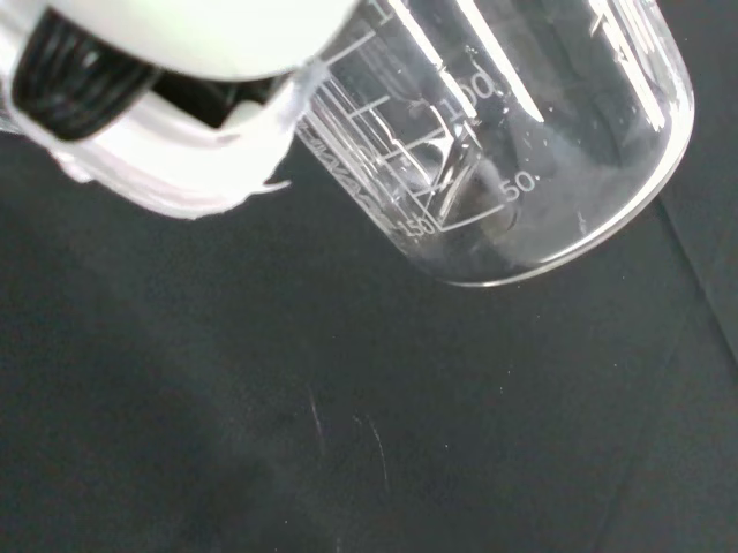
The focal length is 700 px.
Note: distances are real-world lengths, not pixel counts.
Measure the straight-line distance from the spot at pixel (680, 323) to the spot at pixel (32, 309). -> ~45.3 cm.
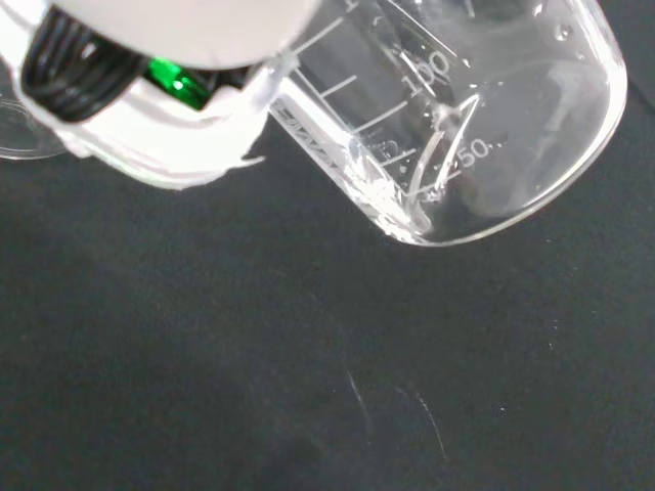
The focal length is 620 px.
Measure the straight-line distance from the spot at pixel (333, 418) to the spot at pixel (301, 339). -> ~3.4 cm.
